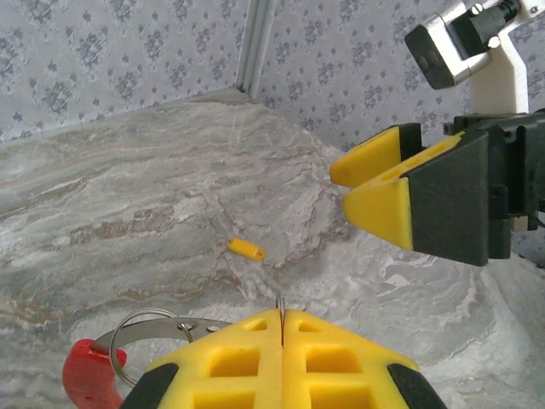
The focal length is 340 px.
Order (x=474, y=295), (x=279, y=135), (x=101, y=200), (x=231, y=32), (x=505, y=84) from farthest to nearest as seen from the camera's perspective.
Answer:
(x=231, y=32), (x=279, y=135), (x=474, y=295), (x=101, y=200), (x=505, y=84)

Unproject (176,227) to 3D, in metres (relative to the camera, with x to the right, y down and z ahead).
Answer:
(-0.123, 0.027, 0.412)

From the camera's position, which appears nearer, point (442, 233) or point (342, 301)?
point (442, 233)

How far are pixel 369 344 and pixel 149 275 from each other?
12.80 inches

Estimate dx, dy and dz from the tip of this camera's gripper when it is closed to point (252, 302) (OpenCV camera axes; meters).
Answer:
(-0.027, 0.069, 0.267)

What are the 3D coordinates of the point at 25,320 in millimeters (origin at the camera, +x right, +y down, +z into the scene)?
(-220, 101, 288)

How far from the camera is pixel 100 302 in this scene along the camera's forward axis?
1.042 ft

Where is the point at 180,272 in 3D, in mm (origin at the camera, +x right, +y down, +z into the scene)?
(-106, 73, 365)

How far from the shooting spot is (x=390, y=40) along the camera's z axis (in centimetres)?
61.4

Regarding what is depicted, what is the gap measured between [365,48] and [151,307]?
59.4cm

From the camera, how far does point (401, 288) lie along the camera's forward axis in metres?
0.429

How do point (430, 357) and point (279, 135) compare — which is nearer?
point (430, 357)

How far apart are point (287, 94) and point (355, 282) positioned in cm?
52.1

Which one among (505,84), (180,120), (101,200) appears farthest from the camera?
(180,120)

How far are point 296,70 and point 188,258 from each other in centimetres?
53.6

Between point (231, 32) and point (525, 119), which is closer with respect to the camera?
point (525, 119)

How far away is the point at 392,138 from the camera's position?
9.95 inches

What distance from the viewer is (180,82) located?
67.7cm

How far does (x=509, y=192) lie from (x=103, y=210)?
1.327ft

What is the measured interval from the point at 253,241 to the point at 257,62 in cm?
52.9

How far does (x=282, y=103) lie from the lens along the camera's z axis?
80.7cm

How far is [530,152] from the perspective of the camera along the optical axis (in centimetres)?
14.1

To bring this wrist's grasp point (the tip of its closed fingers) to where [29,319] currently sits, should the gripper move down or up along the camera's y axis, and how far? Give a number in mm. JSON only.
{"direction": "down", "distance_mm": 66}

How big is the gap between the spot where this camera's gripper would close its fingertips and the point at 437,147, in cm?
11.7

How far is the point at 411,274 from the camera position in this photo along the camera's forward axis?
1.481 feet

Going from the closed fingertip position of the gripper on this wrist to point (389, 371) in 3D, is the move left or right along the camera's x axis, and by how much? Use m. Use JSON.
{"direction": "right", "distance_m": 0.019}

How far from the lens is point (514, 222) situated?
0.547 ft
